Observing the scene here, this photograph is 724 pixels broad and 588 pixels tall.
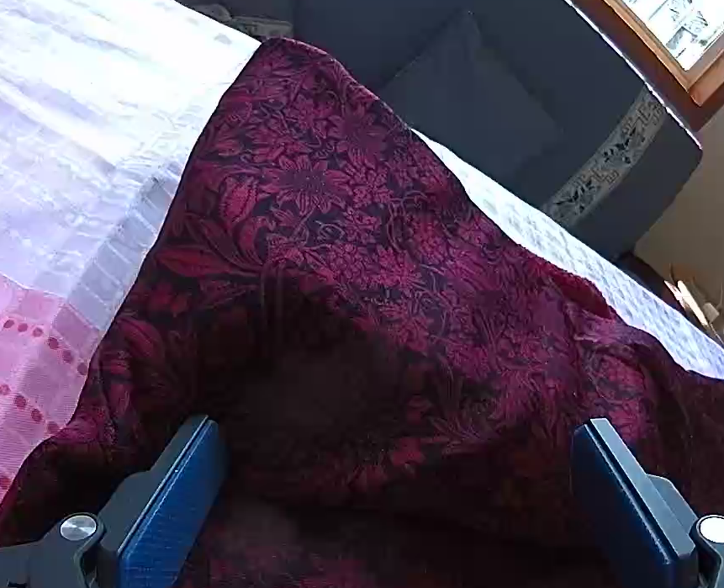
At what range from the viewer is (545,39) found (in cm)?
102.7

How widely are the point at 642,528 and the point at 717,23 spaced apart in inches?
75.81

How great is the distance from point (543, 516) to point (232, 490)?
0.319ft

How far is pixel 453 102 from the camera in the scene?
1.017 m

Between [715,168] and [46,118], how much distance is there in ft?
6.005

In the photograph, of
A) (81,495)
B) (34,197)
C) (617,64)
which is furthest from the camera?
(617,64)

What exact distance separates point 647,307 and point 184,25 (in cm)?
51.0

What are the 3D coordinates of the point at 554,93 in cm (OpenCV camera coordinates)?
(44.8, -47.1, 109.8)

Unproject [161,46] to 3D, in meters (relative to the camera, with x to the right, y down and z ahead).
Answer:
(-0.119, -0.141, 0.261)

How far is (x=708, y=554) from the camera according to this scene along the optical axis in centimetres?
6.2

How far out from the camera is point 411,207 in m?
0.173

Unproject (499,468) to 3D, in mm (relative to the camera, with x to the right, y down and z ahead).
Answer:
(39, 50, 139)

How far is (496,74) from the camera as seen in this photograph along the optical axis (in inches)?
39.35

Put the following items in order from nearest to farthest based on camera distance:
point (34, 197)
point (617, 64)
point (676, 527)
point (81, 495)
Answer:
1. point (676, 527)
2. point (81, 495)
3. point (34, 197)
4. point (617, 64)

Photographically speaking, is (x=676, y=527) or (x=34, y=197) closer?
(x=676, y=527)

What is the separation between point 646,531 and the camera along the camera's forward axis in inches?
2.83

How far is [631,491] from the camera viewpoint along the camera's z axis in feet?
0.268

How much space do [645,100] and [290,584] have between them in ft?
4.483

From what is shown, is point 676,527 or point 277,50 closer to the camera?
point 676,527

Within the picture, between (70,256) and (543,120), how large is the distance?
1.107 meters

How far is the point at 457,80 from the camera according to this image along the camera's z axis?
0.999 metres

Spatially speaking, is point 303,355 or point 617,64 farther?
point 617,64

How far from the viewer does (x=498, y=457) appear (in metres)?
0.138
